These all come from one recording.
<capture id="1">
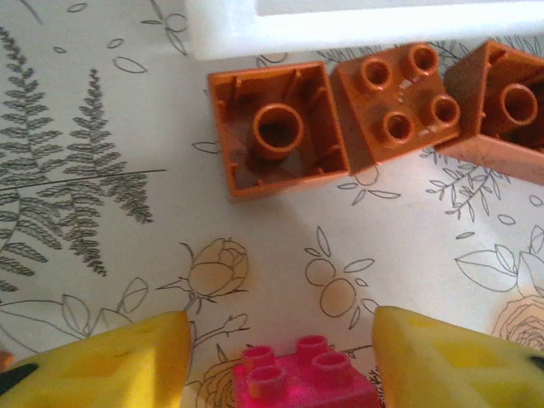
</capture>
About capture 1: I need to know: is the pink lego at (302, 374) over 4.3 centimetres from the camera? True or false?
true
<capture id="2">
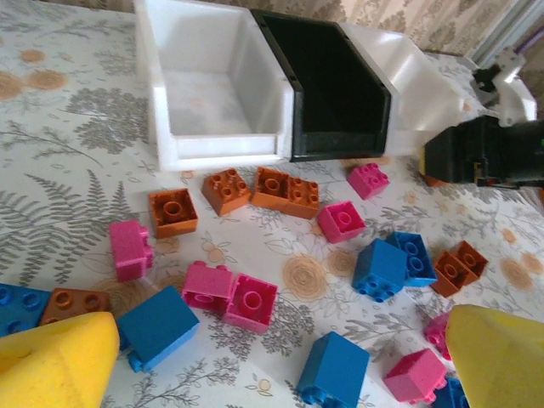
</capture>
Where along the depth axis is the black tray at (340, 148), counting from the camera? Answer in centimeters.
34.5 centimetres
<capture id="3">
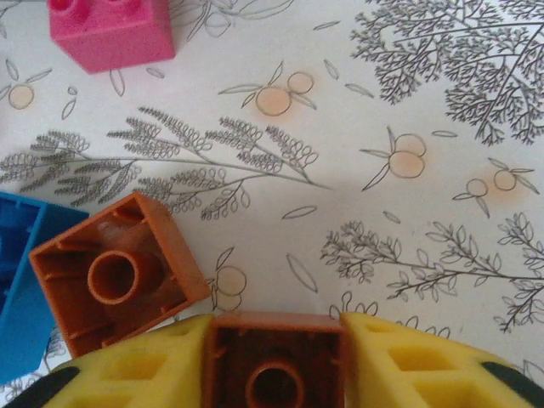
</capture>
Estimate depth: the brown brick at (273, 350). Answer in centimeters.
8.7 centimetres
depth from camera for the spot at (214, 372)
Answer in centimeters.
8.3 centimetres
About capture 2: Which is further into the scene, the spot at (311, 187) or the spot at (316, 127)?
the spot at (316, 127)
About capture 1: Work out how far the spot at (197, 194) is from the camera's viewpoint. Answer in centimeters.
10.2 centimetres
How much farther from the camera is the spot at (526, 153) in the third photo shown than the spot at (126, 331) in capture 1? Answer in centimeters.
2.5 centimetres
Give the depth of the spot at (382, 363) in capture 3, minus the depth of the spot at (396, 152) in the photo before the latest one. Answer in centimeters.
-31.5 centimetres
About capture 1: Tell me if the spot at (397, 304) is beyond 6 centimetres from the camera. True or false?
true
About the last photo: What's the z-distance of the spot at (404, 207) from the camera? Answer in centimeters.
10.3 centimetres
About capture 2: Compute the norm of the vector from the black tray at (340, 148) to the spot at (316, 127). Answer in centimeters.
7.1 centimetres
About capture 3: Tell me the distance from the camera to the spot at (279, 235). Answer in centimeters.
10.3 centimetres
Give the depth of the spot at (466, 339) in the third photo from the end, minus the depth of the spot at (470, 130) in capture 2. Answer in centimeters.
-25.5 centimetres
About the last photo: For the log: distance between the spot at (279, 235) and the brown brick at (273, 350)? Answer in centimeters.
3.3 centimetres
